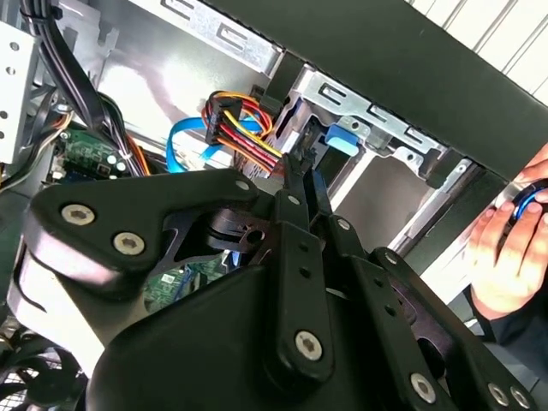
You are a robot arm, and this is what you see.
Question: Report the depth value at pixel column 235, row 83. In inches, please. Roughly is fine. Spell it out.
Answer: twelve inches

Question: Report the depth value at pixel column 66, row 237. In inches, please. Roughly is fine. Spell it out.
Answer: three inches

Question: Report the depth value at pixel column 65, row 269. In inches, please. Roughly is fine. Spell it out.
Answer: three inches

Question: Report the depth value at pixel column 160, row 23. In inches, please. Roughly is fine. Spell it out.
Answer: eleven inches

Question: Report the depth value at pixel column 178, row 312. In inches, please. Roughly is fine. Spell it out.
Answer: three inches

